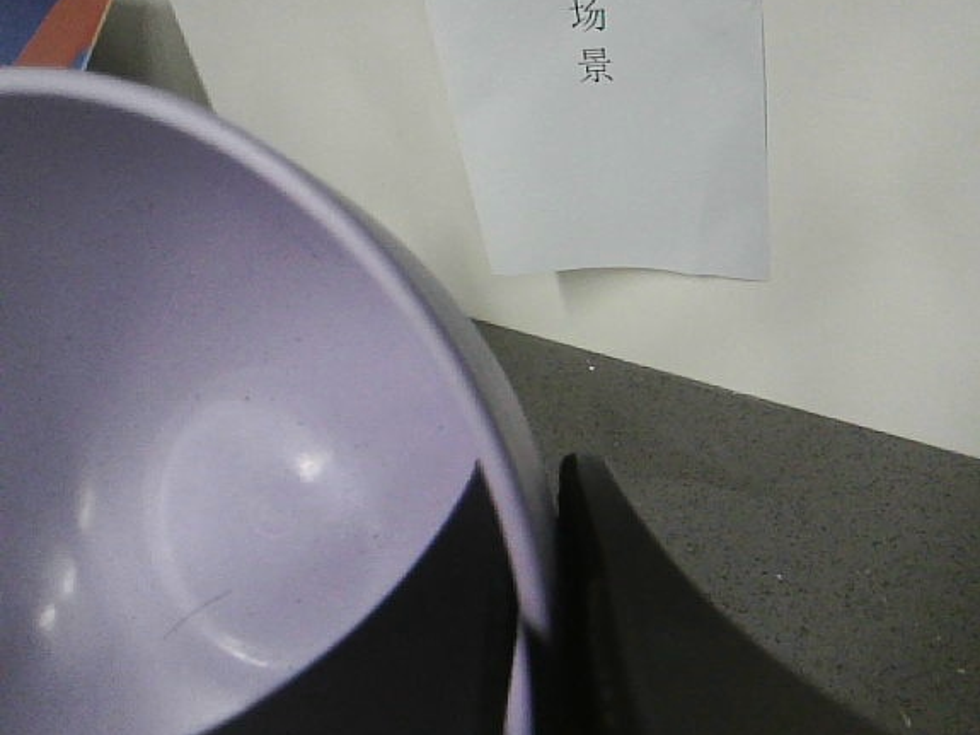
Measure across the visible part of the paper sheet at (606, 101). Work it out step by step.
Actual size ≈ 20.1 cm
Endpoints: (452, 101), (764, 101)
Size in the image = 764 - 452 = 312 px
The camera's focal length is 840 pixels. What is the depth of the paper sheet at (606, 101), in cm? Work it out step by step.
Distance from the camera = focal length * actual size / size in the image = 840 * 20.1 / 312 = 54.1 cm
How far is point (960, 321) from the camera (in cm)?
51.0
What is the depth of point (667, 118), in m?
0.527
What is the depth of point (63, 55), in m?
0.776
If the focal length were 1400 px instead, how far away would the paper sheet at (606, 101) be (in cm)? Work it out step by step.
Distance from the camera = focal length * actual size / size in the image = 1400 * 20.1 / 312 = 90.2 cm
